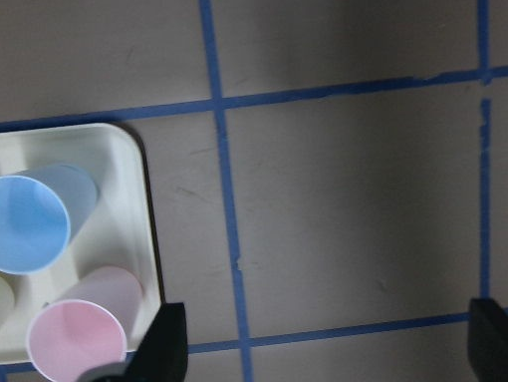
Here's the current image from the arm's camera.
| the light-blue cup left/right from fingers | 9.4in to the left |
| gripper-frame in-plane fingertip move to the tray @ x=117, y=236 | 6.9in to the left and 2.3in down |
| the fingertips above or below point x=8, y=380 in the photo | above |
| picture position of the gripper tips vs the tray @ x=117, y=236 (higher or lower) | lower |
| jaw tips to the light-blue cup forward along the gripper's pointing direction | 9.1in |
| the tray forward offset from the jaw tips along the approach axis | 10.4in |
